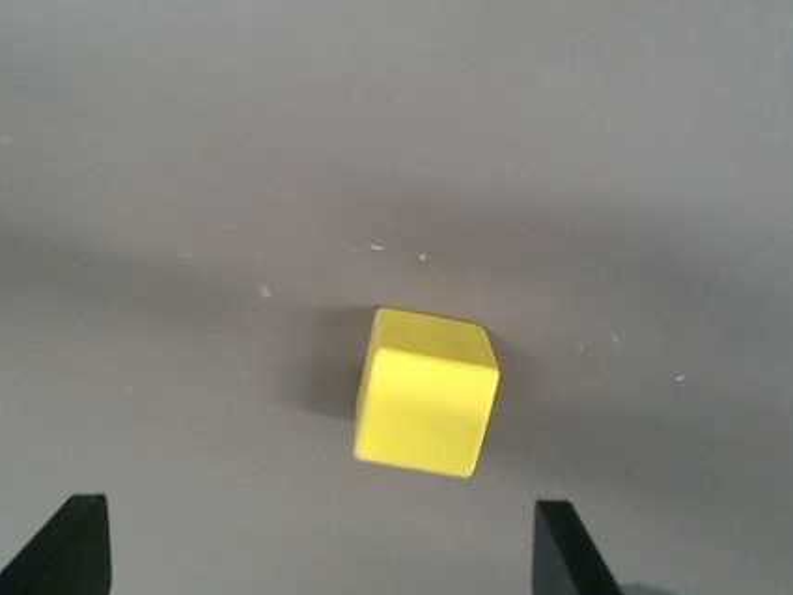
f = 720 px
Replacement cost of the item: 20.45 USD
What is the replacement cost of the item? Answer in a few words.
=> 20.45 USD
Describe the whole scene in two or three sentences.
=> A single bright yellow block sits on a plain grey surface dotted with a few tiny pale specks. The dark tips of a gripper show at the bottom edge of the view, and soft shadows fall across the surface.
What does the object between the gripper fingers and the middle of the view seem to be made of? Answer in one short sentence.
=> It looks like painted wood or plastic.
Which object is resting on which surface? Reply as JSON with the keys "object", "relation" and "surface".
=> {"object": "yellow block", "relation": "on", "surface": "grey surface"}
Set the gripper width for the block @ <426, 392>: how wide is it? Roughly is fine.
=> 2 inches
